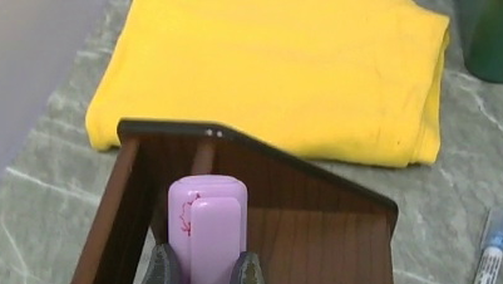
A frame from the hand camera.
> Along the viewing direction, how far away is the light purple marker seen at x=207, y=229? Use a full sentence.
From the lens, the light purple marker seen at x=207, y=229 is about 137 millimeters away.
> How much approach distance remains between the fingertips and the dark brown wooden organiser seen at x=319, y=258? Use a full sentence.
Looking down the gripper's axis, the fingertips are behind the dark brown wooden organiser seen at x=319, y=258 by 45 millimeters.
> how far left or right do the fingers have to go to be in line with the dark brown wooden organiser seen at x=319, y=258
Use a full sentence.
The side-to-side move that centers the gripper on the dark brown wooden organiser seen at x=319, y=258 is 44 millimeters to the right.
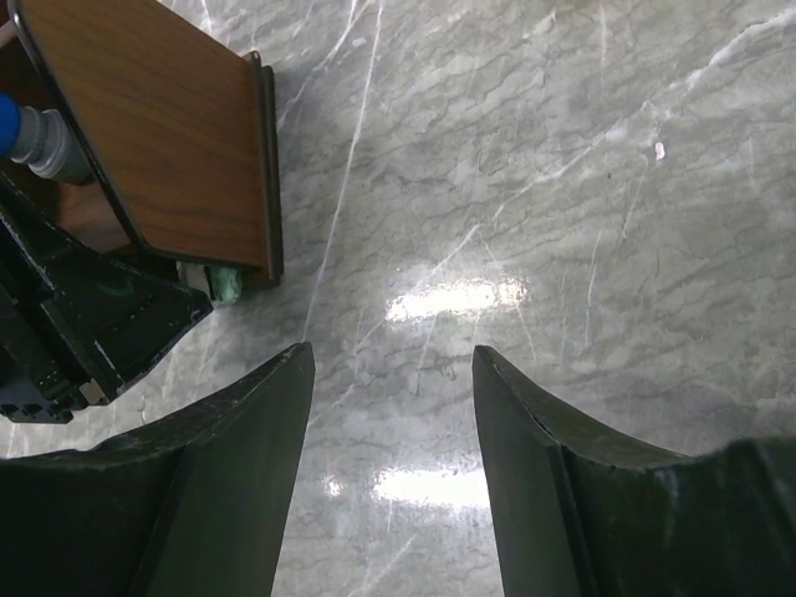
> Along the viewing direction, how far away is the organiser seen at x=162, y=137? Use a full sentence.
From the lens, the organiser seen at x=162, y=137 is about 226 millimeters away.
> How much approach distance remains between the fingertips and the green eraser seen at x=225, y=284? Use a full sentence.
Looking down the gripper's axis, the fingertips are behind the green eraser seen at x=225, y=284 by 97 millimeters.
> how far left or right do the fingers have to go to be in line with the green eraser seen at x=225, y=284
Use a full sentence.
The side-to-side move that centers the gripper on the green eraser seen at x=225, y=284 is 97 millimeters to the left.
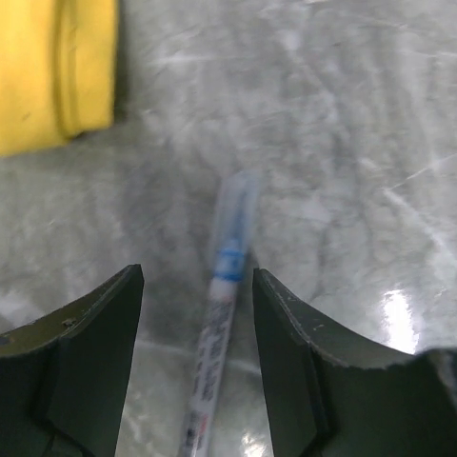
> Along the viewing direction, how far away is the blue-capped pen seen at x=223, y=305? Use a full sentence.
From the lens, the blue-capped pen seen at x=223, y=305 is about 151 millimeters away.
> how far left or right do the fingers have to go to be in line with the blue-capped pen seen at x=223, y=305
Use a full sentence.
The side-to-side move that centers the gripper on the blue-capped pen seen at x=223, y=305 is 11 millimeters to the right.
